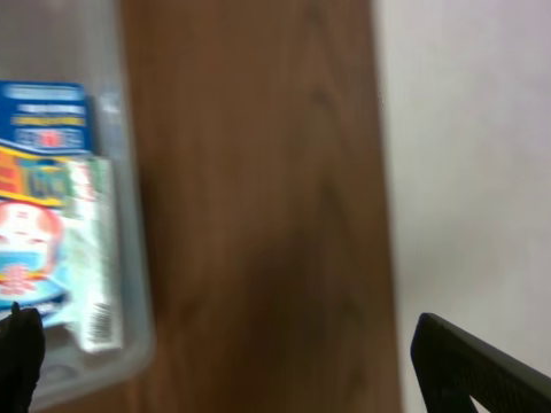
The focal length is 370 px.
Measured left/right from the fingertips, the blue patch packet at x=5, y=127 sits 14.9cm to the left.
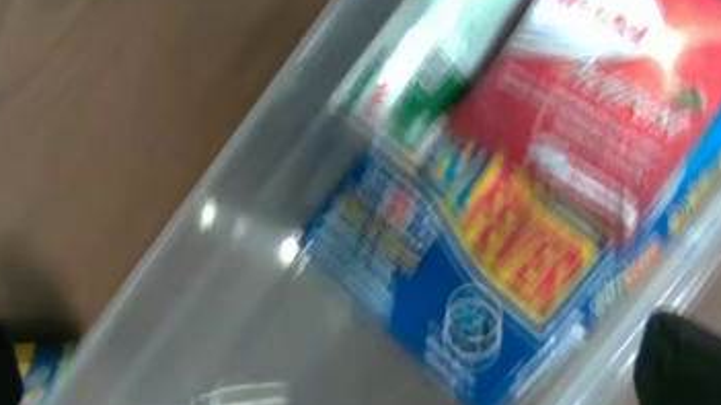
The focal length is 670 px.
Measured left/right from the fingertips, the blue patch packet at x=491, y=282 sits 6.6cm to the right.
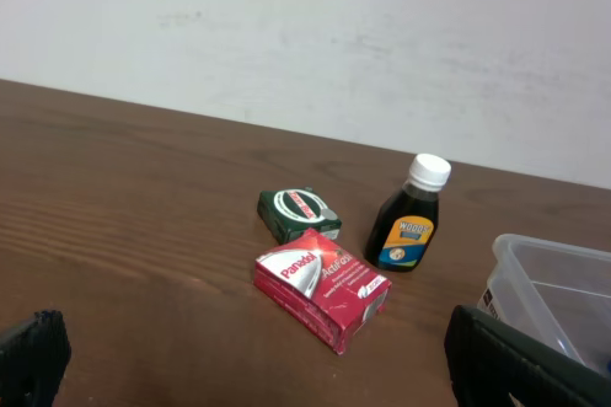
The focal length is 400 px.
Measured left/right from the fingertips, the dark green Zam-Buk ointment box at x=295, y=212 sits 4.6cm to the right.
